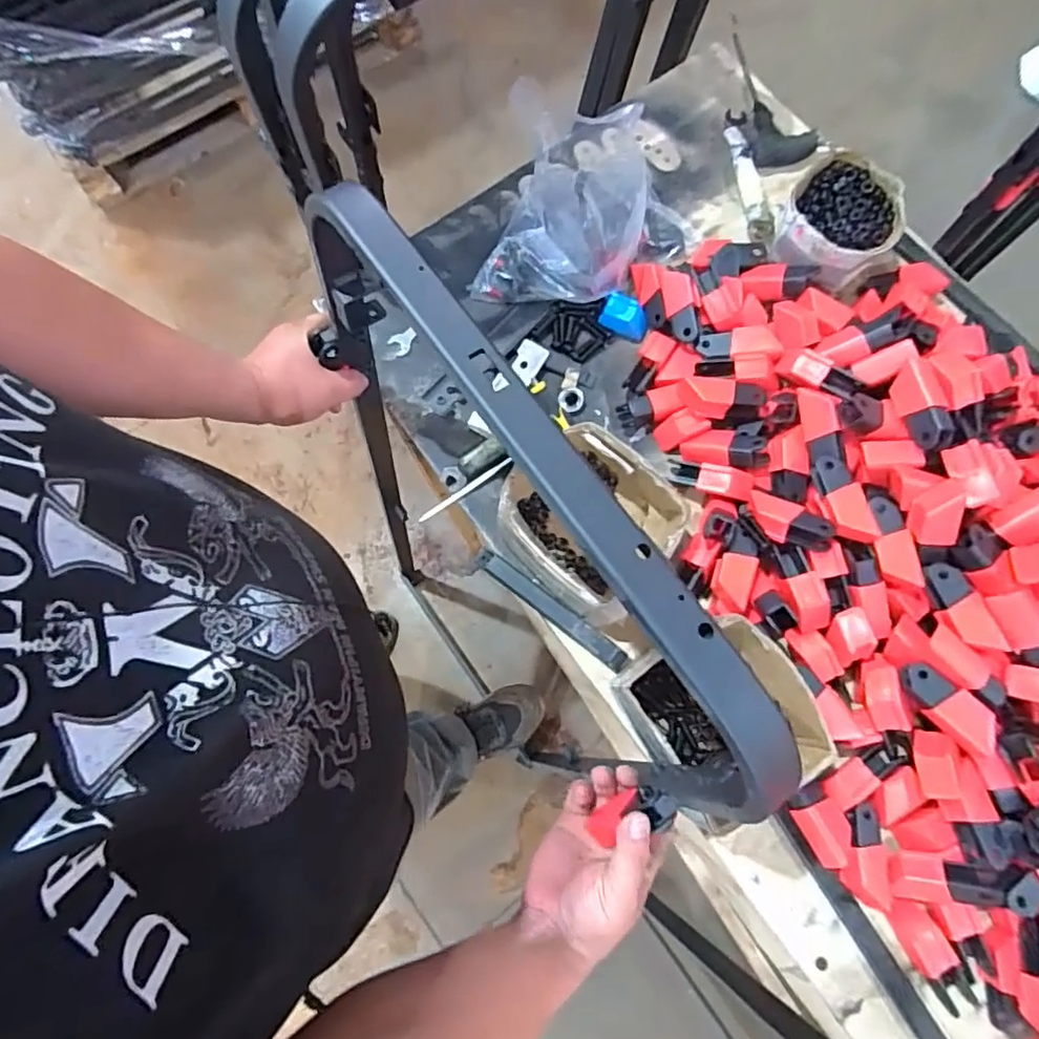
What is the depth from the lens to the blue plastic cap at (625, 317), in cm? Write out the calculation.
Edge pixels: (601, 310), (647, 327)
Actual span across the line of sight ≈ 5.5 cm
Span in the image = √((647 - 601)² + (327 - 310)²) = 49 px
Focal length ≈ 620 px
Depth = focal length · actual span / span in the image = 620 · 5.5 / 49 = 69.6 cm
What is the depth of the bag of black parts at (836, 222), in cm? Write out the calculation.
Edge pixels: (888, 172), (824, 287)
Actual span across the line of sight ≈ 14.4 cm
Span in the image = √((888 - 824)² + (287 - 172)²) = 132 px
Depth = focal length · actual span / span in the image = 620 · 14.4 / 132 = 67.6 cm
